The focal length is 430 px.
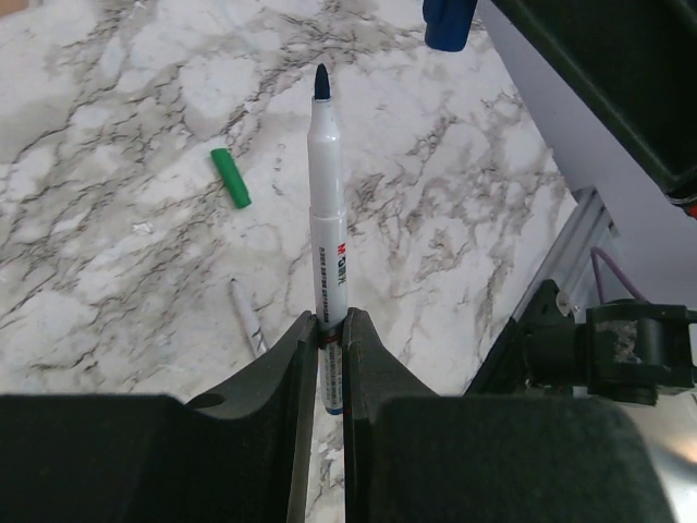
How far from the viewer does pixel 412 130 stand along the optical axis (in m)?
0.417

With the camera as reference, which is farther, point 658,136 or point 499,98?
point 499,98

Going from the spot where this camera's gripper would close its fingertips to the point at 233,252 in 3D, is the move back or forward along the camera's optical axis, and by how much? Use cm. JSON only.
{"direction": "forward", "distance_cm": 13.9}

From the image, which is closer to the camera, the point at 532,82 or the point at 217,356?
the point at 217,356

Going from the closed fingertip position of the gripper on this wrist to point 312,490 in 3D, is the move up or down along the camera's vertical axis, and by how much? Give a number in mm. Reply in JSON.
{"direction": "down", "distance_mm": 135}

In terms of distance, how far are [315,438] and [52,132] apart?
0.251 m

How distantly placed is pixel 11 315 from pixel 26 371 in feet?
0.095

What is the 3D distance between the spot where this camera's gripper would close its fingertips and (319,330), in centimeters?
1.3

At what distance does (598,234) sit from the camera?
61.5 centimetres

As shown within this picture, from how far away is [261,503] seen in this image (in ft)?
0.214

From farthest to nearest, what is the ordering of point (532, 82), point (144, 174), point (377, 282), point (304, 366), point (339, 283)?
point (532, 82), point (377, 282), point (144, 174), point (339, 283), point (304, 366)

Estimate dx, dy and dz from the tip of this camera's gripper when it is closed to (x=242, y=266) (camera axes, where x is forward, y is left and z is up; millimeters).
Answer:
(141, 68, 19)

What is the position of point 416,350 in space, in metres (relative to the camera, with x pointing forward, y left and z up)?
(0.372, -0.056, -0.072)

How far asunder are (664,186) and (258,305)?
0.240m

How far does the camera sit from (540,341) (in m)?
0.436

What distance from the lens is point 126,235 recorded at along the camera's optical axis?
25.1cm

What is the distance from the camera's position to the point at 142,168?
26.3cm

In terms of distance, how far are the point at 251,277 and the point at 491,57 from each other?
43.6cm

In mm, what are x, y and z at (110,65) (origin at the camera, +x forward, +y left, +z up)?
(261, 150, 125)

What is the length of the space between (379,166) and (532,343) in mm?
243

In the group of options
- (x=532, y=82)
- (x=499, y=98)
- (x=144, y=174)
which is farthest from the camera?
(x=532, y=82)

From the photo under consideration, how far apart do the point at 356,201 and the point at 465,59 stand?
10.40 inches

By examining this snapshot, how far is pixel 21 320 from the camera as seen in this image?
0.705 feet

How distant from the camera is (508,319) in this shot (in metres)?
0.457

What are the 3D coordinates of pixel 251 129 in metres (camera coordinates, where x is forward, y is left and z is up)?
(0.313, 0.075, 0.101)

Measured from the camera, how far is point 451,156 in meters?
0.447

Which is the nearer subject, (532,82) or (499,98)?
(499,98)
